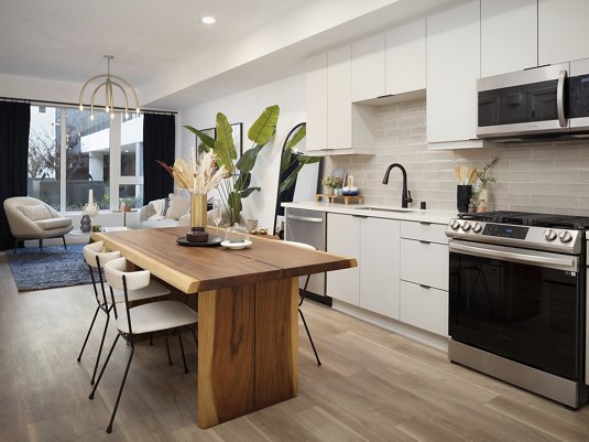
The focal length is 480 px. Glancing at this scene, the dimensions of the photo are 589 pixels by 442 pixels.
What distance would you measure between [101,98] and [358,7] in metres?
5.99

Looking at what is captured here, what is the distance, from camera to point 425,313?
348cm

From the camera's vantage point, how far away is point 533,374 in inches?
106

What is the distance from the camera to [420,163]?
13.9ft

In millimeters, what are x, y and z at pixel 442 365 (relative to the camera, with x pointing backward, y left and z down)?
(-3153, -978, 956)

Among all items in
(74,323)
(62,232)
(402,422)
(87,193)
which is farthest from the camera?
(87,193)

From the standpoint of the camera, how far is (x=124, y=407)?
256 cm

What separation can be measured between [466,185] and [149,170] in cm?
668

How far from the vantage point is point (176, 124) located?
366 inches

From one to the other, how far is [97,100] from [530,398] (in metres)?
7.98

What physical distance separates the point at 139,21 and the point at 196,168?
2.74m

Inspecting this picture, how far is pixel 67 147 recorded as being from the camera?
849 cm

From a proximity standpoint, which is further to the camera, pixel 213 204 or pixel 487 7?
pixel 213 204

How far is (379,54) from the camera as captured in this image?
4139 millimetres

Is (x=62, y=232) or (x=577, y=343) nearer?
(x=577, y=343)

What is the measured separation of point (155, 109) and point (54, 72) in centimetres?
191

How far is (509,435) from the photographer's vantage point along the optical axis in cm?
227

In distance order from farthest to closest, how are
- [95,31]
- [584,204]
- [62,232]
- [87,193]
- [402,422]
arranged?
[87,193]
[62,232]
[95,31]
[584,204]
[402,422]

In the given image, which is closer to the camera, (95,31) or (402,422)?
(402,422)

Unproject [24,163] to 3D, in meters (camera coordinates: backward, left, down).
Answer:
(-7.84, 4.37, -0.93)

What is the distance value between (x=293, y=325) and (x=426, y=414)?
0.84 m

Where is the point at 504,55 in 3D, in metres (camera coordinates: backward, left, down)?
(-3.14, -1.39, -1.09)

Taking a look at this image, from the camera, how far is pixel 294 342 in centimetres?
268
